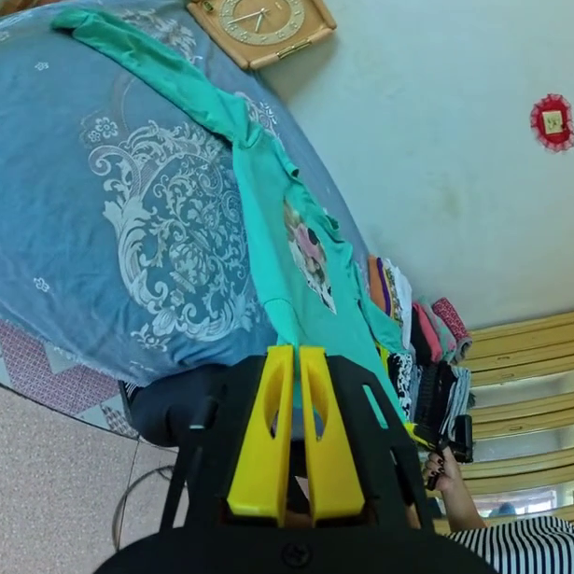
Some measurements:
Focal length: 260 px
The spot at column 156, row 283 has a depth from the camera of 0.329 m.
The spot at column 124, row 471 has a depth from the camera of 0.629 m.
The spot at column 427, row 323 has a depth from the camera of 1.403 m.
